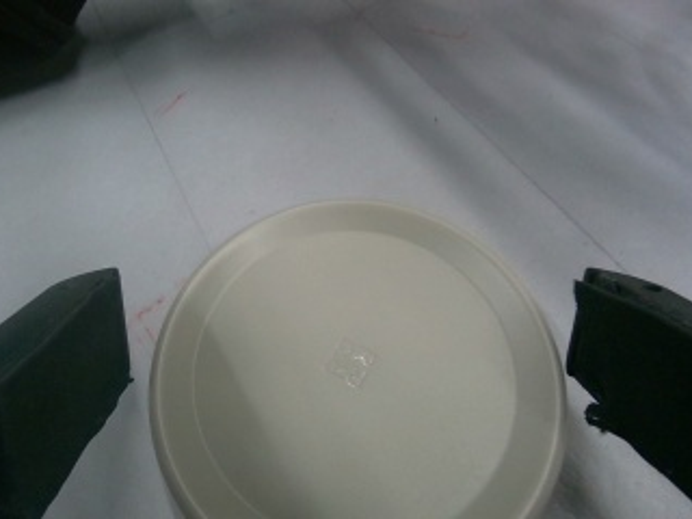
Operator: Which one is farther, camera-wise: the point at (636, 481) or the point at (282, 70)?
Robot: The point at (282, 70), by depth.
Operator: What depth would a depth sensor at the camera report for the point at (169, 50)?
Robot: Somewhere near 17.5 centimeters.
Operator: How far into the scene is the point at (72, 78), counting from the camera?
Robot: I'd estimate 16.8 centimeters.
